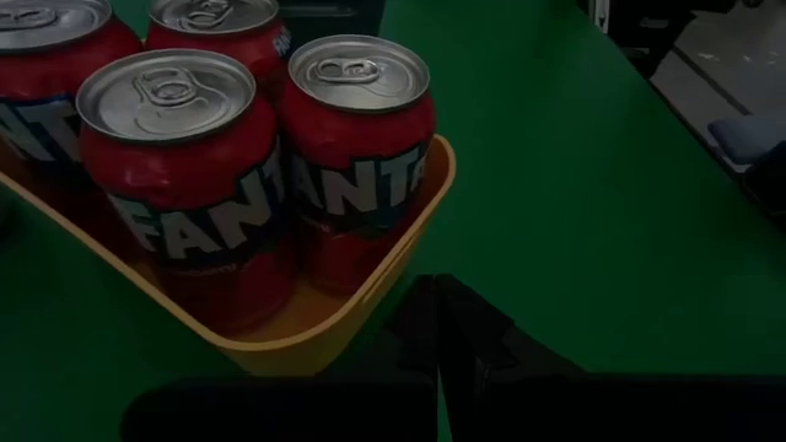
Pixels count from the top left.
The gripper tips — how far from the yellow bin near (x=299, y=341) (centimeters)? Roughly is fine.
5 cm.
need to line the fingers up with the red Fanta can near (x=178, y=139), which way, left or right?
Left.
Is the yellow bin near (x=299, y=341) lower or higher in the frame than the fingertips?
Lower.
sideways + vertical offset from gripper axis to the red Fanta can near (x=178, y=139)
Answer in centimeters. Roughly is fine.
8 cm left and 4 cm up.
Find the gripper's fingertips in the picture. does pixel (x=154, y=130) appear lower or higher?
Higher.
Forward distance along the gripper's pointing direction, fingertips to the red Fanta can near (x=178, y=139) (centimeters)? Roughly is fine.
2 cm.
